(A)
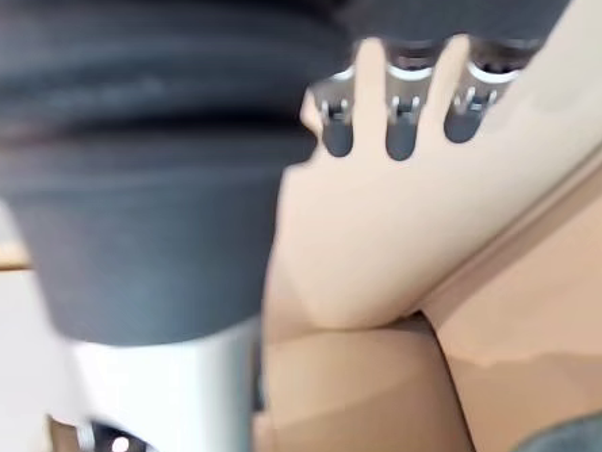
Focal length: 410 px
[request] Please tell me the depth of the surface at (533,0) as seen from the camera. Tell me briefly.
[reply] About 7.3 cm from the camera.
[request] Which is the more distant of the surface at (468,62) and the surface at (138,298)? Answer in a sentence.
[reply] The surface at (468,62) is deeper.
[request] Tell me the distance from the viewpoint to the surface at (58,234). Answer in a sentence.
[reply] The camera is 6.9 cm from the surface at (58,234).
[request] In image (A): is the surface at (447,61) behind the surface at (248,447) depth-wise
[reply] Yes.
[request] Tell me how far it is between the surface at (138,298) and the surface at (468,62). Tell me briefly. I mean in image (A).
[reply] Just about 11.7 cm.
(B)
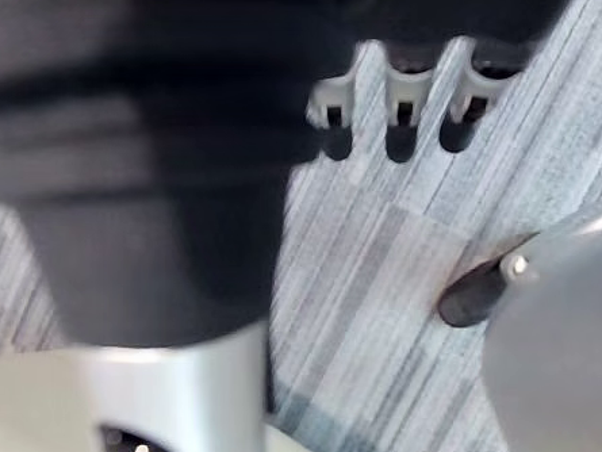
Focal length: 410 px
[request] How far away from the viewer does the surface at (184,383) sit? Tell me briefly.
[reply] About 4.6 cm from the camera.
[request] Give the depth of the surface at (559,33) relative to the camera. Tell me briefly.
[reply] 54.4 cm, roughly.
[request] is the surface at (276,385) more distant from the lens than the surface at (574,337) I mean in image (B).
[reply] Yes.
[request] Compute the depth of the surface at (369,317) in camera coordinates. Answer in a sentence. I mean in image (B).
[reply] That's 57.0 cm.
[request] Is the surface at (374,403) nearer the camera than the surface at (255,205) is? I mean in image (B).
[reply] No.
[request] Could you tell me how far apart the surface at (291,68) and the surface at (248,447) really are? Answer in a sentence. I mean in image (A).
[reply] My estimate is 9.0 cm.
